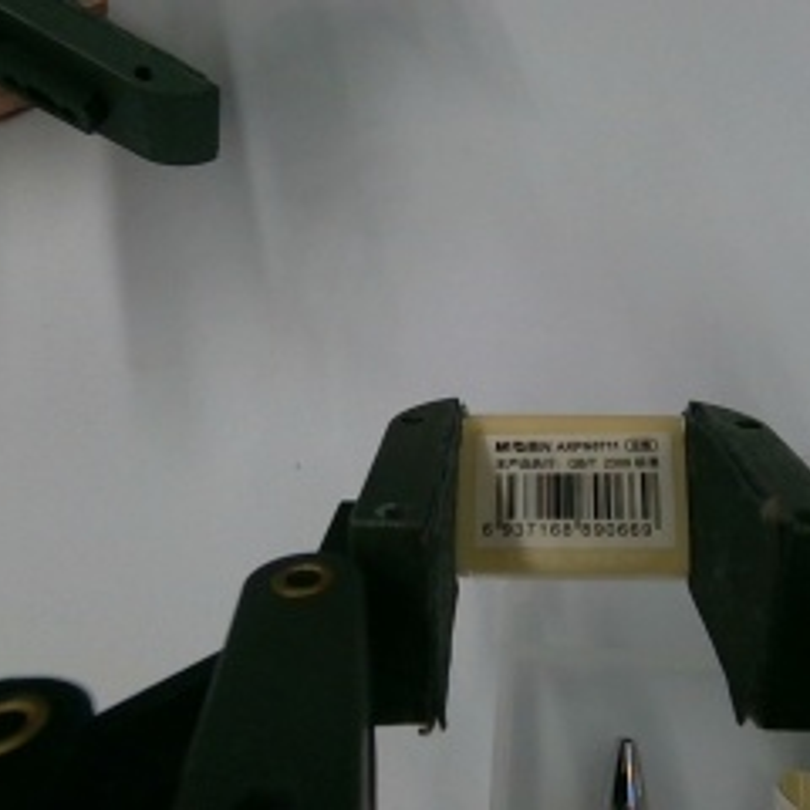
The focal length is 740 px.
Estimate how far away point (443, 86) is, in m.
0.232
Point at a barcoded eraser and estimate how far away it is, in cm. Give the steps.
Location: (572, 511)
Endpoints: (572, 416), (572, 575)
Size in the image = 575 - 416 = 159 px
Actual size ≈ 1.9 cm
Distance from the camera = focal length · actual size / size in the image = 740 · 1.9 / 159 = 8.8 cm
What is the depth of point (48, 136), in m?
0.228
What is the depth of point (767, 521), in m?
0.069
